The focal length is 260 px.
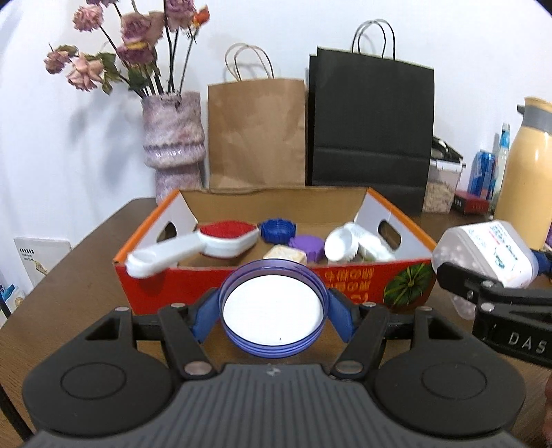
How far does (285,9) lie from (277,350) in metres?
0.629

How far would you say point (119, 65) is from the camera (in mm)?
395

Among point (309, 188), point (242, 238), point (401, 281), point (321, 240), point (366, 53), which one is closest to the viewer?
point (401, 281)

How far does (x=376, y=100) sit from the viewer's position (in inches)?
16.34

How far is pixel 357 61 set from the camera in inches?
15.30

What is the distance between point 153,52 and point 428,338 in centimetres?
49.7

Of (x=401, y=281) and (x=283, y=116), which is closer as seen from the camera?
(x=401, y=281)

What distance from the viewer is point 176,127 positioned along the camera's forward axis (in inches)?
17.01

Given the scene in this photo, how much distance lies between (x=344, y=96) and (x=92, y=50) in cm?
65.8

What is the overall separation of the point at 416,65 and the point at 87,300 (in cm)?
67.2

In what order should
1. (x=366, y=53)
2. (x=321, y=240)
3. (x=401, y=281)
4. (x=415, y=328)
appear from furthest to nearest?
(x=366, y=53), (x=321, y=240), (x=401, y=281), (x=415, y=328)

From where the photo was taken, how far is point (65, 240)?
2.230 ft

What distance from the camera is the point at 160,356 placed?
193 millimetres

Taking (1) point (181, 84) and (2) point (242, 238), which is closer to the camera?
(2) point (242, 238)

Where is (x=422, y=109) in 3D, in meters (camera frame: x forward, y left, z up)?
(0.410, -0.294, 0.240)

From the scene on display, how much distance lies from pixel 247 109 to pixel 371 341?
497 millimetres

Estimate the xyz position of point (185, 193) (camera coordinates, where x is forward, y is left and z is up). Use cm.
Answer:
(40.7, 14.8, 6.0)

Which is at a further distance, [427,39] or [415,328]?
[427,39]

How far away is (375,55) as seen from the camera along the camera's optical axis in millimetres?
461

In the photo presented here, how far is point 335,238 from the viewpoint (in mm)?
302

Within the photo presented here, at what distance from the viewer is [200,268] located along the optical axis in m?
0.206

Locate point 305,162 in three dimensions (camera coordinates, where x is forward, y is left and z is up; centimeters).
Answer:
(50.4, -6.3, 13.7)

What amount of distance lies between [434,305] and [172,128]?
19.83 inches
